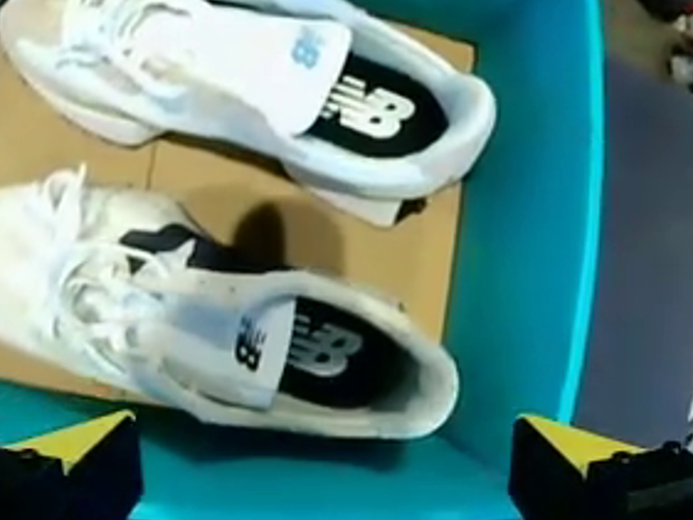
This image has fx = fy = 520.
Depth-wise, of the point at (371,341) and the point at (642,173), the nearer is the point at (371,341).
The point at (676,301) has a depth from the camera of 43 centimeters.
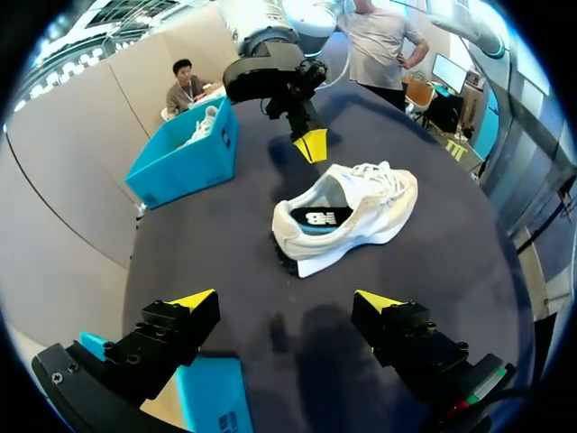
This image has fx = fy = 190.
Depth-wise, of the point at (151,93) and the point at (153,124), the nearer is the point at (151,93).
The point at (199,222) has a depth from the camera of 41 centimeters.
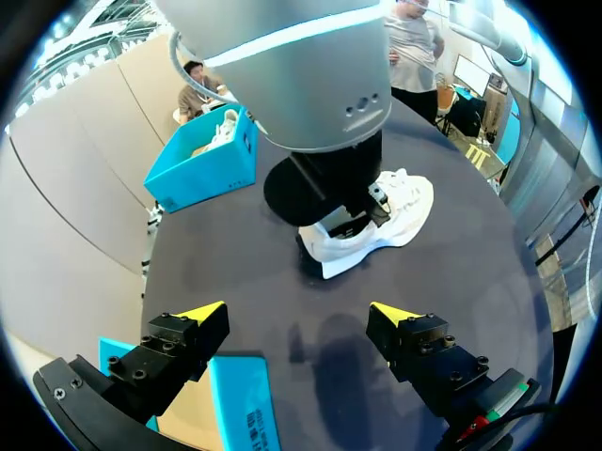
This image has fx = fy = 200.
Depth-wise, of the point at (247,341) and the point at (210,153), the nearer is the point at (247,341).
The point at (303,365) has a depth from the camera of 26 centimeters.
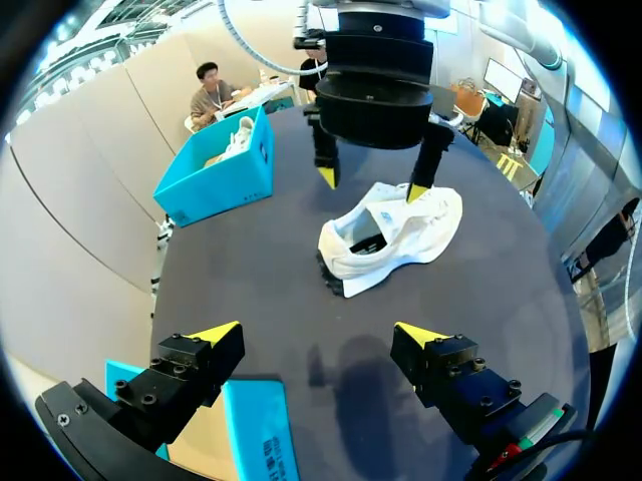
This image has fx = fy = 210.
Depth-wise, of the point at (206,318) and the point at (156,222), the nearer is the point at (206,318).
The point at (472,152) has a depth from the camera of 47 centimeters.
